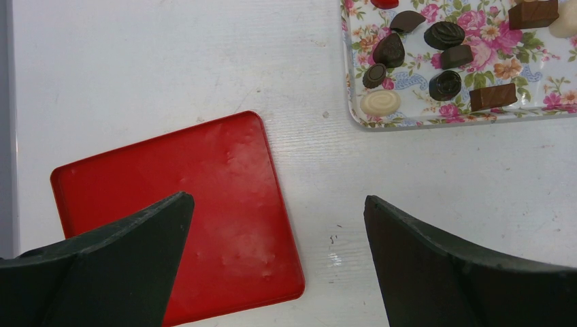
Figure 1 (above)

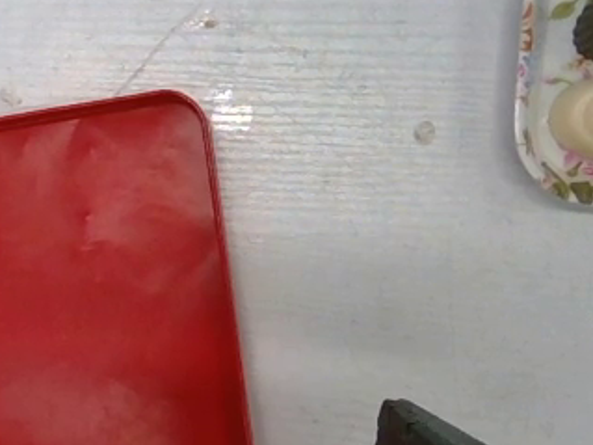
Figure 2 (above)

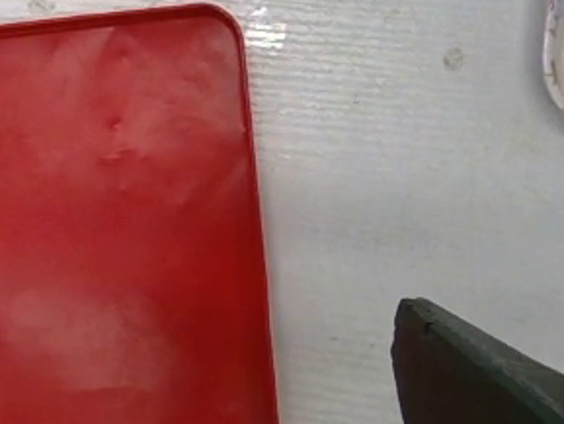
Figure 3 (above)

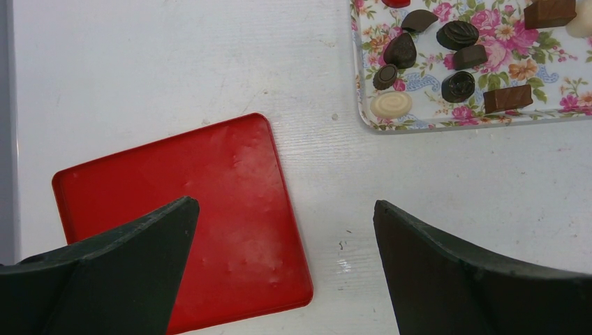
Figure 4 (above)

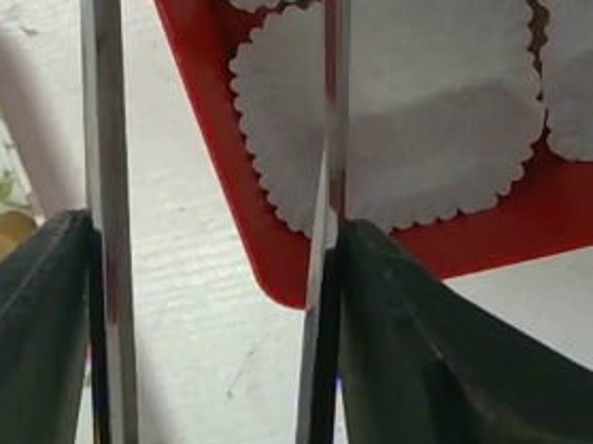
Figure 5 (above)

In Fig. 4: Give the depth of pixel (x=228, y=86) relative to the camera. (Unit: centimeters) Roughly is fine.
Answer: Close to 32 centimetres.
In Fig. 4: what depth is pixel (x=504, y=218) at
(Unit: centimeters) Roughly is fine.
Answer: It's 29 centimetres away.
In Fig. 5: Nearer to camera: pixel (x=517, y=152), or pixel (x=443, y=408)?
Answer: Pixel (x=443, y=408) is closer.
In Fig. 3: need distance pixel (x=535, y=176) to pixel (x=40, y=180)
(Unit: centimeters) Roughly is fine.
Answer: It's about 16 centimetres.
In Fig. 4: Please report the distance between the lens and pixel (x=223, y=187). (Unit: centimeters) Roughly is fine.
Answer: The depth is 32 centimetres.
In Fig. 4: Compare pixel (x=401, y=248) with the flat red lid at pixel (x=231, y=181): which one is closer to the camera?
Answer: The closer one is pixel (x=401, y=248).
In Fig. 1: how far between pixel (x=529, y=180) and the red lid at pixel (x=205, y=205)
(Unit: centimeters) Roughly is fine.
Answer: Estimated: 33 centimetres.
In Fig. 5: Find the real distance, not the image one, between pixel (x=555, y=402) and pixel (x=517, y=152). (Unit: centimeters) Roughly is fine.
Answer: About 19 centimetres.
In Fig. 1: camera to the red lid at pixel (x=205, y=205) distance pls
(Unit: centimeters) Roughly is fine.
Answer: Roughly 32 centimetres.
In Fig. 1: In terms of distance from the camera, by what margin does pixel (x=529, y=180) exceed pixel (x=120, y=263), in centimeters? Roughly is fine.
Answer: Pixel (x=529, y=180) is 20 centimetres farther back.
